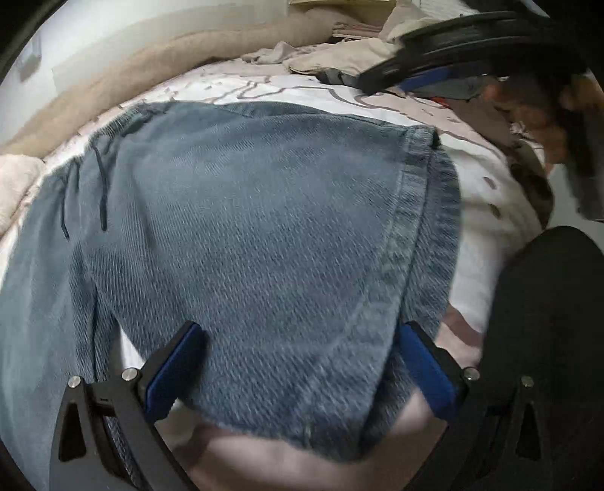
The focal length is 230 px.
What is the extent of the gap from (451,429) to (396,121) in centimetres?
32.6

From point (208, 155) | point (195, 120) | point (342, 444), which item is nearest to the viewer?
point (342, 444)

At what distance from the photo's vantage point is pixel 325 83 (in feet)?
1.23

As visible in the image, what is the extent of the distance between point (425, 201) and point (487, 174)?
12.5 cm

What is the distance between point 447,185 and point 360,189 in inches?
3.23

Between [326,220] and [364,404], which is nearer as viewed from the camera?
[364,404]

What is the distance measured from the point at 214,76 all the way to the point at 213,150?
57.8cm

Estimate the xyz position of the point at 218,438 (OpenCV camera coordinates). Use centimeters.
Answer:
(-3.7, 8.2, 7.7)

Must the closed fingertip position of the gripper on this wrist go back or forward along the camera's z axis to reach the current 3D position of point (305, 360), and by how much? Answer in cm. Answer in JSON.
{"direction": "back", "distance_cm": 3.8}

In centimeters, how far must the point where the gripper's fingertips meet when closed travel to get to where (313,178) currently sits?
9.6

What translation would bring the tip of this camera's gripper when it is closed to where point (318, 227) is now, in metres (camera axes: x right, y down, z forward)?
(0.011, -0.053, 0.002)

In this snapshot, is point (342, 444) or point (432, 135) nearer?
point (342, 444)

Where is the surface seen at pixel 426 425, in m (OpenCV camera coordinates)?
(0.060, 0.079, 0.076)

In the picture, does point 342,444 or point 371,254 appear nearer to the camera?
point 342,444

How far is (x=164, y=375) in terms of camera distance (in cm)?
6.7

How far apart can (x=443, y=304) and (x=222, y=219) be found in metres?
0.14

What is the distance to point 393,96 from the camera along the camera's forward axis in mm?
333

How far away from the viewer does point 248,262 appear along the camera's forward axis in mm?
123

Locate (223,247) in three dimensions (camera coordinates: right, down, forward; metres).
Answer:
(-0.044, -0.007, 0.130)

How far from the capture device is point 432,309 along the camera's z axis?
106mm

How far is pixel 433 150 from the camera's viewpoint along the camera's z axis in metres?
0.18

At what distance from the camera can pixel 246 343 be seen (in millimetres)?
99

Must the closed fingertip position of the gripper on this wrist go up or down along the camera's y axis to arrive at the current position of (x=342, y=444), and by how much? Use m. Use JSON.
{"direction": "down", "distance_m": 0.040}

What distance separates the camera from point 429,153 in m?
0.17

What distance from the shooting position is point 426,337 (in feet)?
0.28

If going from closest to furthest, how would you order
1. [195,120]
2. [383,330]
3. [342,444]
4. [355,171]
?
[342,444] → [383,330] → [355,171] → [195,120]

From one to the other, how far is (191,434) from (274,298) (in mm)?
82
